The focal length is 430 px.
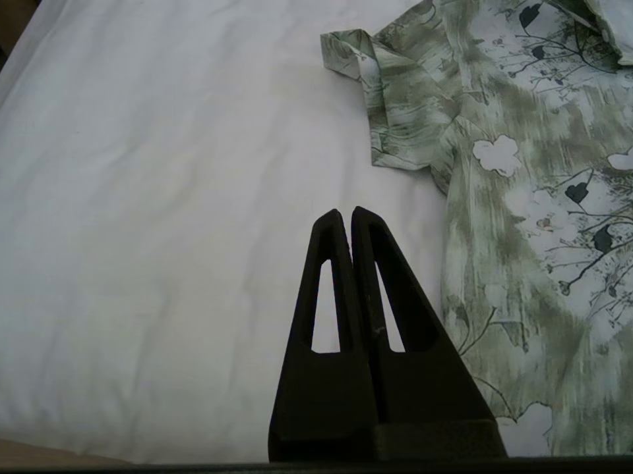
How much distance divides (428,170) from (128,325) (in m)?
0.258

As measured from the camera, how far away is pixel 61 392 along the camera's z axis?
0.283 meters

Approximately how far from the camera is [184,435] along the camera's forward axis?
270 mm

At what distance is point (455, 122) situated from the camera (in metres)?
0.354

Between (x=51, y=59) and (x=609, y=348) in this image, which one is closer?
(x=609, y=348)

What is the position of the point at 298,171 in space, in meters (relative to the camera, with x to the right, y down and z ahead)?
(-0.015, -0.054, 0.353)

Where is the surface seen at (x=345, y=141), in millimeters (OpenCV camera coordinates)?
(25, -83, 372)

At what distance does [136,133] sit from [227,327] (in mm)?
194

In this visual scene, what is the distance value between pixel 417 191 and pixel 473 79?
147mm

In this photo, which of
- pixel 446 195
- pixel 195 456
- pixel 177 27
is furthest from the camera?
pixel 177 27

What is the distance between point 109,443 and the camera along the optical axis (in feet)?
0.920

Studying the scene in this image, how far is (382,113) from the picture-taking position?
0.386m

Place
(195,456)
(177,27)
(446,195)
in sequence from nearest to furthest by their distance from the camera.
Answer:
(195,456) → (446,195) → (177,27)

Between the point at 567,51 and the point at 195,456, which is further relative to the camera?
the point at 567,51

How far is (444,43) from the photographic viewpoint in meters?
0.434

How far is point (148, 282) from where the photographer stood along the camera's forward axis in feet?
0.991

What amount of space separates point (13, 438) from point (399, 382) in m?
0.336

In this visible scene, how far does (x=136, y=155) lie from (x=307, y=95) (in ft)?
0.529

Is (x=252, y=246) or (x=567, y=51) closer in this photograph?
(x=252, y=246)

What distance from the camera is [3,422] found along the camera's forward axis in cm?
28.9

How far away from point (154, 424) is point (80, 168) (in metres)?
0.213

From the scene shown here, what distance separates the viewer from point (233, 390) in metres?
0.276

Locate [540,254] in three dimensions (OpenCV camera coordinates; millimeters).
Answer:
(159, 12, 306)
